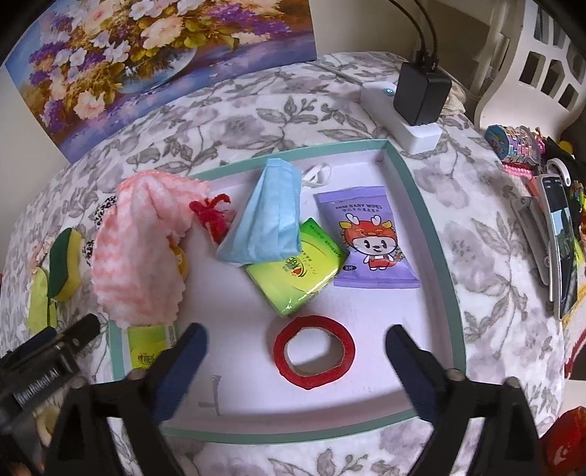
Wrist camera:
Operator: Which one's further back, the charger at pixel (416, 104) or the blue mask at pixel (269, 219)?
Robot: charger
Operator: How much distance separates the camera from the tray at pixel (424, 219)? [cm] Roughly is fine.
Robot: 17
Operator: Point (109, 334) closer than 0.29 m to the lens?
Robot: yes
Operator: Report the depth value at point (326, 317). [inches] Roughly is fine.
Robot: 6
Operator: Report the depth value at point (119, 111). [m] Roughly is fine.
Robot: 0.32
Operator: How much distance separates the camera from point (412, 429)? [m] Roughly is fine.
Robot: 0.12
